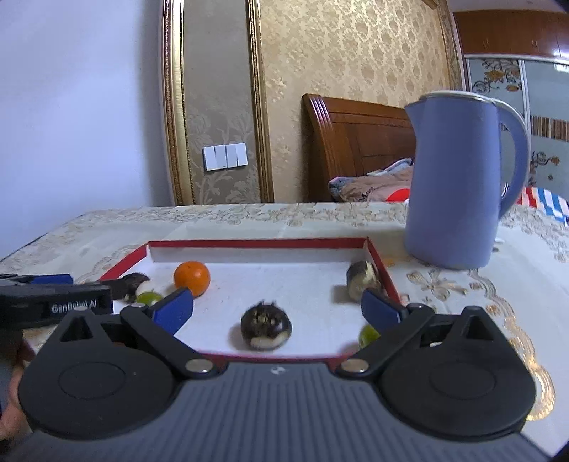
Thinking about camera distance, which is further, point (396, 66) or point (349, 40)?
point (396, 66)

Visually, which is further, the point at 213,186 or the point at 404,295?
the point at 213,186

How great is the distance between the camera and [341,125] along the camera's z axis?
119.0 centimetres

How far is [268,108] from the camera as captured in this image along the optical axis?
105.9 cm

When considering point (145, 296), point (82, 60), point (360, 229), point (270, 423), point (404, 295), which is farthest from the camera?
point (82, 60)

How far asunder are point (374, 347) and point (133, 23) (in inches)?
46.87

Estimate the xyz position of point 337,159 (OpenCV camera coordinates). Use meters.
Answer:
(0.271, -0.305, 1.159)

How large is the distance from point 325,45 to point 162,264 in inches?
52.27

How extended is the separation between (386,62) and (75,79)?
172.7 cm

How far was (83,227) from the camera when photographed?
1.840ft

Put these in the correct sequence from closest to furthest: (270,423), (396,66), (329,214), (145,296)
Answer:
(270,423) < (145,296) < (329,214) < (396,66)

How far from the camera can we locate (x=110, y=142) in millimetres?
788

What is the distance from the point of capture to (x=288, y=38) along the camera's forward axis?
3.329 ft

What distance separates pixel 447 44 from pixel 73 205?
3159 millimetres

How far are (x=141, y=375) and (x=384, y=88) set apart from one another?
1.804m

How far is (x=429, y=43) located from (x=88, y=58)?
97.40 inches

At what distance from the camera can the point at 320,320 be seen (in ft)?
0.769

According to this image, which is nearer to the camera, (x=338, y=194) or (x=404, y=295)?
(x=404, y=295)

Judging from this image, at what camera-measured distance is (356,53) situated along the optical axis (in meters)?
1.249

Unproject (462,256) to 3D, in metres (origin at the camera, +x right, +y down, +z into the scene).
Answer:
(0.239, 0.040, 0.281)

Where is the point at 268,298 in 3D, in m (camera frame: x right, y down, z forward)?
(-0.010, 0.077, 0.274)

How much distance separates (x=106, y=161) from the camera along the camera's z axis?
2.622ft

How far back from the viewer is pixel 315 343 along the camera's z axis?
208 millimetres
